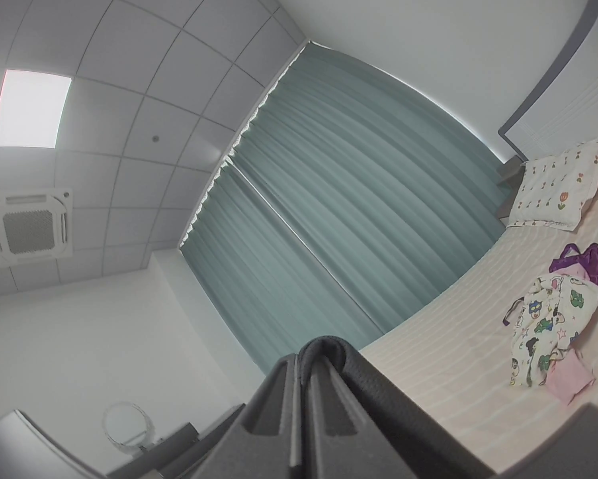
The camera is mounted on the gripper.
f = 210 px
pixel x=129, y=277 or pixel x=376, y=224 farther away: Pixel x=129, y=277
closest to lens, pixel x=361, y=165 or pixel x=243, y=119: Pixel x=361, y=165
estimated depth of pixel x=421, y=294: 151cm
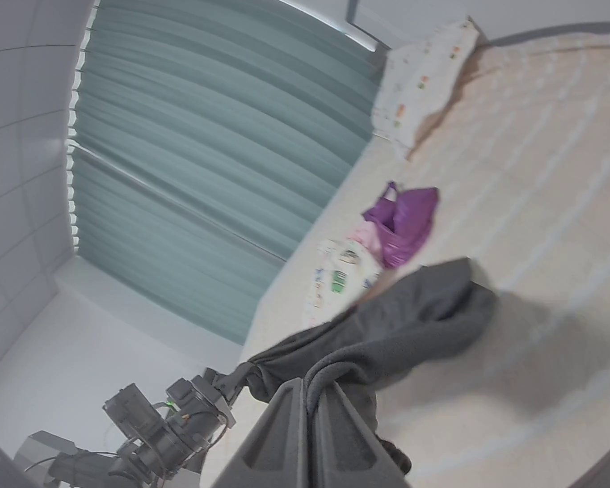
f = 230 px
pixel x=505, y=179 or pixel x=213, y=313 farther away: Pixel x=213, y=313
closest to lens, pixel x=178, y=111 or pixel x=493, y=344: Pixel x=493, y=344
estimated depth of pixel x=229, y=316: 261cm
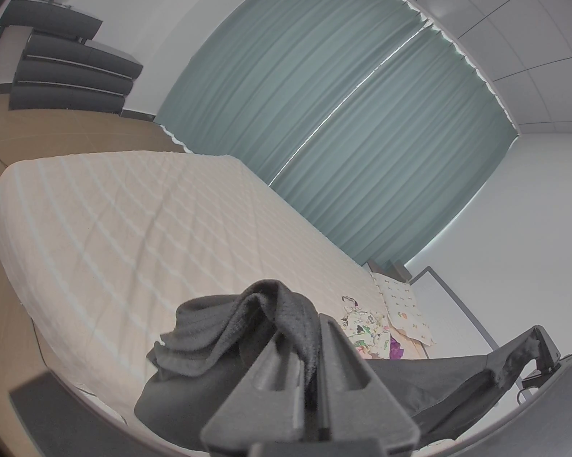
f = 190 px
pixel x=306, y=172 or pixel x=243, y=200 farther away: Pixel x=306, y=172
closest to lens, pixel x=362, y=347 or pixel x=371, y=140: Pixel x=362, y=347
estimated depth of pixel x=162, y=244: 46cm
